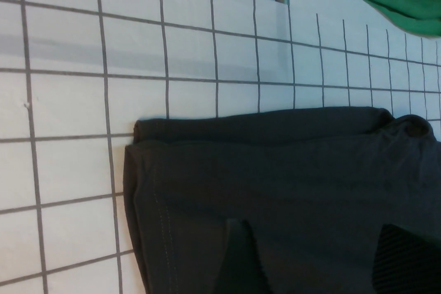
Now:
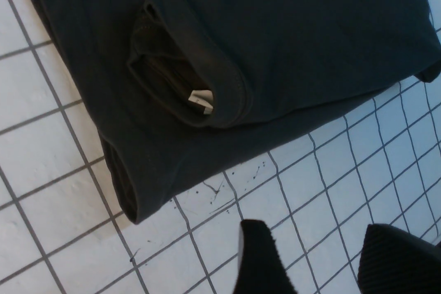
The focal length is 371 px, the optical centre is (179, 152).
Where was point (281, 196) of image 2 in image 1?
out of view
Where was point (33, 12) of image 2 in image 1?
out of view
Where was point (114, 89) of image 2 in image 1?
out of view
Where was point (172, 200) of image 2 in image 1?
out of view
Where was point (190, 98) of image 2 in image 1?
out of view
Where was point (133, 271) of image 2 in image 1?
out of view
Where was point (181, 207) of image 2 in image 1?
out of view
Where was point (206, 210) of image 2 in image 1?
out of view
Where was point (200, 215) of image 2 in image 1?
out of view
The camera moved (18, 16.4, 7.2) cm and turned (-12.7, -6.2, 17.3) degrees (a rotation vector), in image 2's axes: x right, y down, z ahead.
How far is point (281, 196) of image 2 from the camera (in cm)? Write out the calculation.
Match in image 1: out of view, so can't triangulate
Depth ≈ 33.3 cm
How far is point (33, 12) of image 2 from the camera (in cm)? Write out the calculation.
Match in image 1: out of view, so can't triangulate
Depth ≈ 23.1 cm
